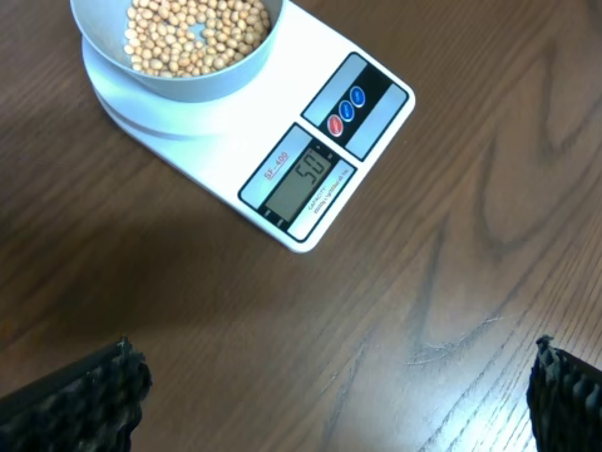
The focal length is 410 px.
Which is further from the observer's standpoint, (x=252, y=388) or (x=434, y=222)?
(x=434, y=222)

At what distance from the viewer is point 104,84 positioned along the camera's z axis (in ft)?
0.87

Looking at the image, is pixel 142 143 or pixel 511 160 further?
pixel 511 160

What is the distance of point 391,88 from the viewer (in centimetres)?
30.0

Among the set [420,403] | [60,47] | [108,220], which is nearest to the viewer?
[420,403]

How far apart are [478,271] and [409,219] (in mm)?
64

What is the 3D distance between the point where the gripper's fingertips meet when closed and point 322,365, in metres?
0.19

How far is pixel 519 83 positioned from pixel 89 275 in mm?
359

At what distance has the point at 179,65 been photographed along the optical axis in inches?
10.38

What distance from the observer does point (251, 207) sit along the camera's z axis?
10.81 inches

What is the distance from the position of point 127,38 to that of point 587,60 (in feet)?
1.20

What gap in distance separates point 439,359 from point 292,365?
0.10m

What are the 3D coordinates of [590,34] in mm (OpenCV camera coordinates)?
(258, -171, 336)

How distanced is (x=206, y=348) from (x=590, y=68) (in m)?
0.39

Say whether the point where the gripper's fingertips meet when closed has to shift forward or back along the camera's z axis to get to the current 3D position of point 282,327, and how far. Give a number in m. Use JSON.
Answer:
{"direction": "forward", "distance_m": 0.182}

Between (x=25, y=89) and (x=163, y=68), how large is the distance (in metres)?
0.12

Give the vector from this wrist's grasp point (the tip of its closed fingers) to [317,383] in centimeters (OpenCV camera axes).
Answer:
(0.3, 7.0, 17.5)

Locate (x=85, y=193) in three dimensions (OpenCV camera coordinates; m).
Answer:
(-0.147, -0.022, 0.296)

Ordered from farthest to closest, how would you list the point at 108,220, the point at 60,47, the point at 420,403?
the point at 60,47 > the point at 108,220 > the point at 420,403

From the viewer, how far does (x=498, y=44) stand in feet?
1.09

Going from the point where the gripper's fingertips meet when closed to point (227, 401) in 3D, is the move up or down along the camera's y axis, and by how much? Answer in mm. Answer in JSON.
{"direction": "down", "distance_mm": 78}

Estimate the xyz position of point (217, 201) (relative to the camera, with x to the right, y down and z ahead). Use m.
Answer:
(-0.058, -0.017, 0.296)

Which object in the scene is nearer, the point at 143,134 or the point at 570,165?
the point at 143,134

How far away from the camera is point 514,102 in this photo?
1.047ft

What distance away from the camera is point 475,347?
27.5 cm

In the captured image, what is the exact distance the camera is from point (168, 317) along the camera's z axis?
0.28 metres

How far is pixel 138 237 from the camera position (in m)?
0.29
